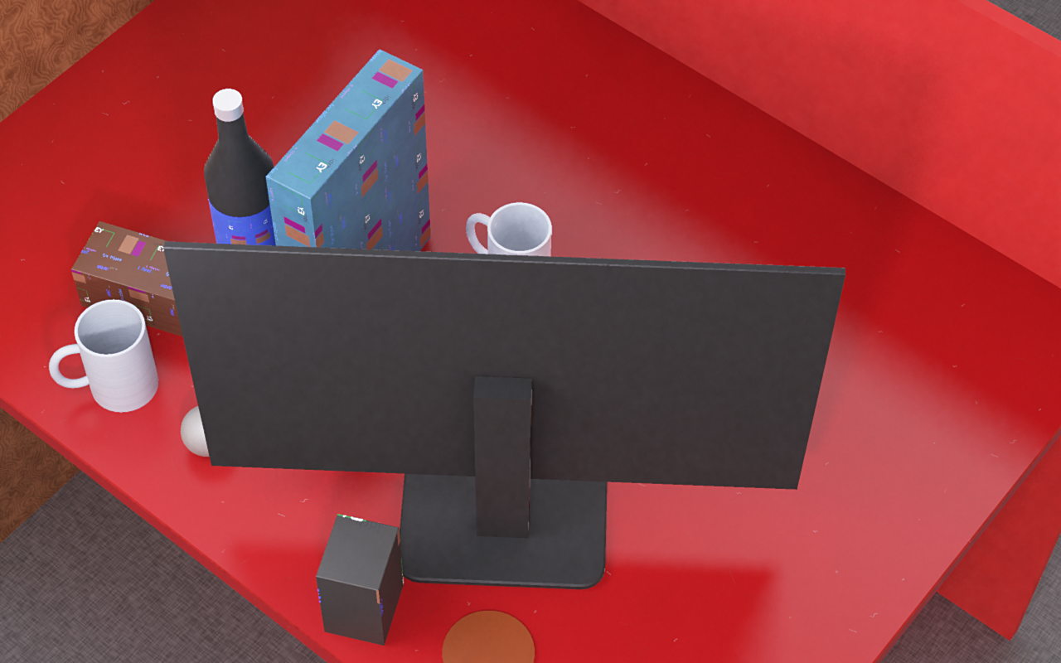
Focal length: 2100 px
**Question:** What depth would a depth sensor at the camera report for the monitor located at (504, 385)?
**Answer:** 2.02 m

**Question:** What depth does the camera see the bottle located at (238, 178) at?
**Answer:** 2.25 m

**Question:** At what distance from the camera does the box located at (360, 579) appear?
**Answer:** 2.07 m

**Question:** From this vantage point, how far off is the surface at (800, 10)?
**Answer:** 2.42 m

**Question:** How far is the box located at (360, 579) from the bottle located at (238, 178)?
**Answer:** 0.47 m

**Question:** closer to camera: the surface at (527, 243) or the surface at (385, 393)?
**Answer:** The surface at (385, 393)

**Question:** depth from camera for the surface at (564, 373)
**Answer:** 2.02 m

